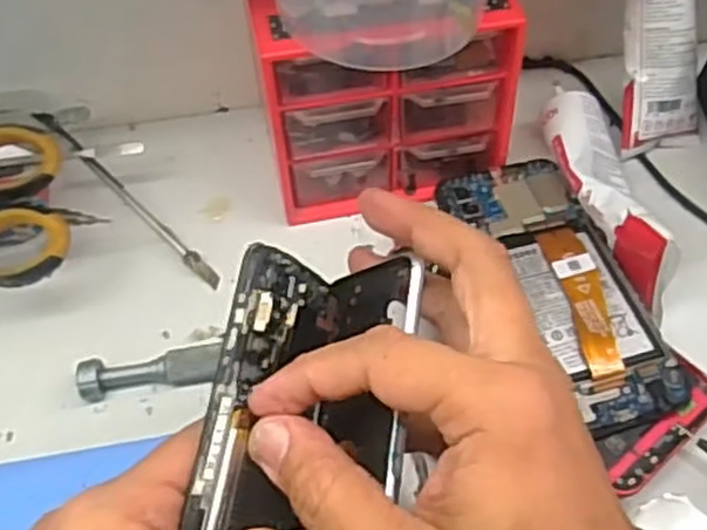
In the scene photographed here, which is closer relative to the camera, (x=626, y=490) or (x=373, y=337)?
(x=373, y=337)

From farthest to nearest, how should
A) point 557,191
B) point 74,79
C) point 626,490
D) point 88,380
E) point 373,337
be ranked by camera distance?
point 74,79 > point 557,191 > point 88,380 > point 626,490 > point 373,337

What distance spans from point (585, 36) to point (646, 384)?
0.848 ft

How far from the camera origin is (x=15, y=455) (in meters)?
0.392

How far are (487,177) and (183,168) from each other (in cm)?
17.4

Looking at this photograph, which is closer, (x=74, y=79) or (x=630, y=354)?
(x=630, y=354)

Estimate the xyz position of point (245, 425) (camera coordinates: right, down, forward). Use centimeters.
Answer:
(-3.3, 5.0, 27.1)

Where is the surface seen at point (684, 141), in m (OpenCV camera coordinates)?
(0.201, -0.075, 0.481)

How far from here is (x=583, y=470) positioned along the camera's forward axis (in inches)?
9.25

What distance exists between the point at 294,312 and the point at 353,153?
0.152 m

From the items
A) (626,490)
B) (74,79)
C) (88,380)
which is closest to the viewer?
(626,490)

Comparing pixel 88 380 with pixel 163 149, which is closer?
pixel 88 380

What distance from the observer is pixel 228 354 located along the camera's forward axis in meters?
0.269

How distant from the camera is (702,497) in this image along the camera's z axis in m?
0.355

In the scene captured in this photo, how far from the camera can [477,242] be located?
0.279m

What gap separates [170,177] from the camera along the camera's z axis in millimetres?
481

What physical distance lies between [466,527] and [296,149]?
0.250 meters

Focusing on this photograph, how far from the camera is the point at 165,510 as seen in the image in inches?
9.82

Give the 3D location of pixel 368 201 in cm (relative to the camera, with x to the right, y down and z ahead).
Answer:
(0.6, -2.3, 30.4)

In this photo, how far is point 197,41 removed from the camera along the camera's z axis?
0.492 metres

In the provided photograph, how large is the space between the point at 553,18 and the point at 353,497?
361 millimetres

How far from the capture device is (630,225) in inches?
15.40

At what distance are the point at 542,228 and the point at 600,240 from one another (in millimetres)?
31
